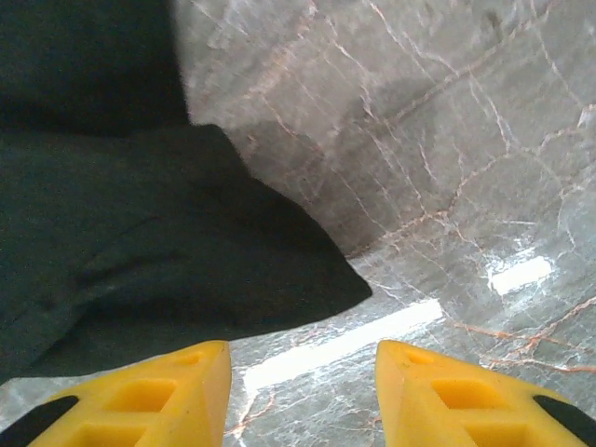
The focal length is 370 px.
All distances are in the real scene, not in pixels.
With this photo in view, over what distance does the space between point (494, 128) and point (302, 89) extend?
6.2cm

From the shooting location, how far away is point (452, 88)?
0.111 m

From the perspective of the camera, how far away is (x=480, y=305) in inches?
5.03

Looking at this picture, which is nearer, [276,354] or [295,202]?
[295,202]

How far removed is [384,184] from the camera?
0.407 ft

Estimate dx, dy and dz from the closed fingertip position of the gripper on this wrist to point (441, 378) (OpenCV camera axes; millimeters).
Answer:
(27, -5, -23)

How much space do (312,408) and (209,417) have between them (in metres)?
0.093

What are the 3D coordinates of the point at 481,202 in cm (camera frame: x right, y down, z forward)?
(5.9, -0.6, 11.8)

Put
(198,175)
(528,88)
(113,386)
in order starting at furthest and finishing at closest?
(198,175), (528,88), (113,386)

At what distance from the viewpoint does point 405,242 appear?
0.419 ft

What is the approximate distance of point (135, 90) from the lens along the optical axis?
132mm

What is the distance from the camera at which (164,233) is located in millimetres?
140

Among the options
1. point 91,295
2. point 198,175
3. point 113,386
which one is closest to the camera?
point 113,386

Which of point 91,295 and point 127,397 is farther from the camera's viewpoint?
point 91,295

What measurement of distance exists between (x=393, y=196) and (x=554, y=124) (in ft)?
0.169

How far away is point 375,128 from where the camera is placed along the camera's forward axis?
0.120 meters

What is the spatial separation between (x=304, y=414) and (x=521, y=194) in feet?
0.405

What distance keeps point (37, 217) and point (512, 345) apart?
0.182m

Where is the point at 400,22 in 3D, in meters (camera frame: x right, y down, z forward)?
(0.030, -0.060, 0.110)

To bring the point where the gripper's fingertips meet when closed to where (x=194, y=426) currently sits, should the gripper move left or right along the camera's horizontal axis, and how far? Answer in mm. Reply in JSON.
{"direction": "left", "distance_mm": 20}

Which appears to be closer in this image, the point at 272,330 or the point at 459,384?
the point at 459,384

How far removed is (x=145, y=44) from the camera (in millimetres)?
127

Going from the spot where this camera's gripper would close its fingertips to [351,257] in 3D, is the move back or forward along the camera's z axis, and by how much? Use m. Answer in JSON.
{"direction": "forward", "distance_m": 0.040}

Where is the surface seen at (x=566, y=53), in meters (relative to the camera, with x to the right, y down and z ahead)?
(0.075, -0.047, 0.103)

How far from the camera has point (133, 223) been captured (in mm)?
139

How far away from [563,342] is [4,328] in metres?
0.221

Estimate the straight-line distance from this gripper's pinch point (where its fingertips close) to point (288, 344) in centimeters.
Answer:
5.9
